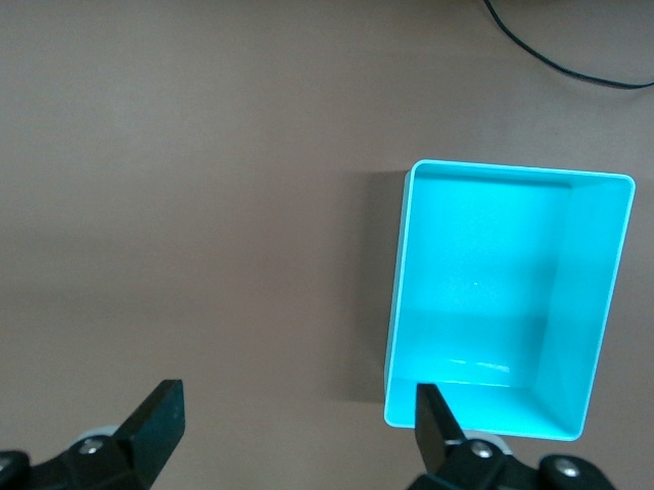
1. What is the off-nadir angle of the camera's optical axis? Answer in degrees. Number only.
10
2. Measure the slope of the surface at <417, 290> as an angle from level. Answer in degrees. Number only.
0
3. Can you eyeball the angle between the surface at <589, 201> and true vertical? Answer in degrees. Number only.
1
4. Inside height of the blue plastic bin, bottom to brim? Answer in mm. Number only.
95
